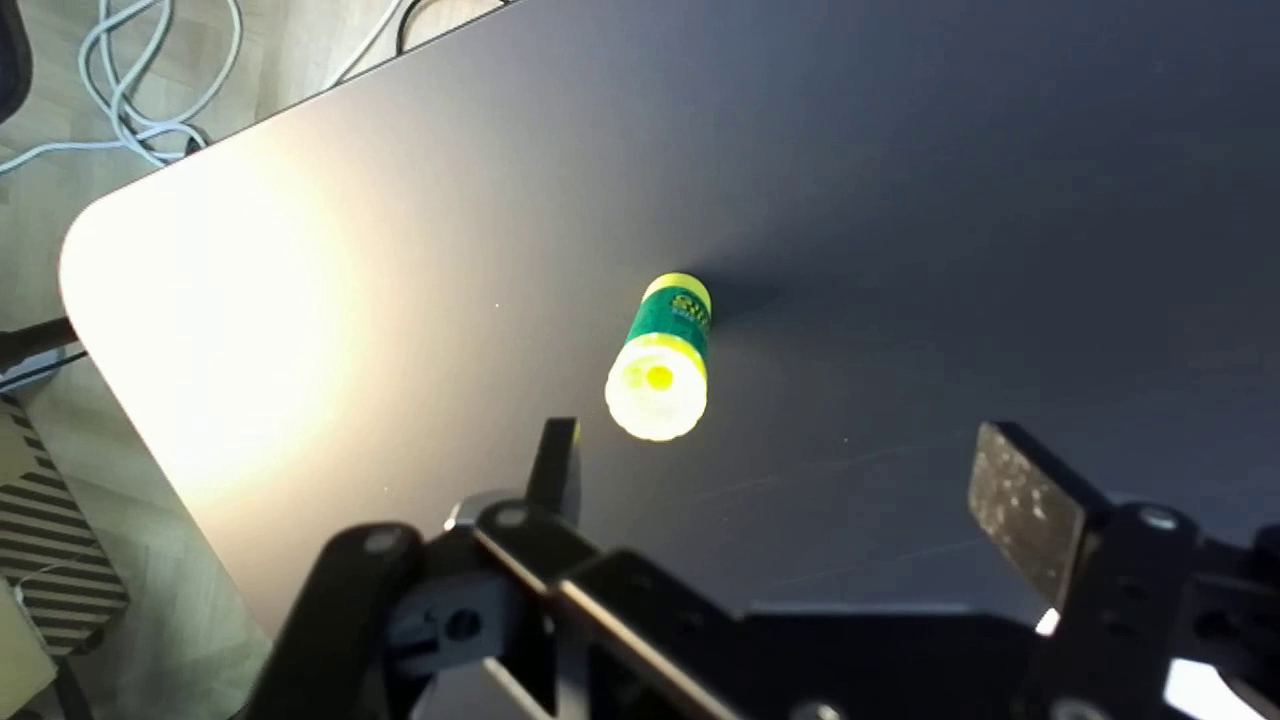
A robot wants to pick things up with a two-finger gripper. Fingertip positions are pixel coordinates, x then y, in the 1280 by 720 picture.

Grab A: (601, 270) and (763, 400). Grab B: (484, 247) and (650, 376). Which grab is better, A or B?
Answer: A

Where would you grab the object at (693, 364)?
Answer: [[590, 342], [735, 377]]

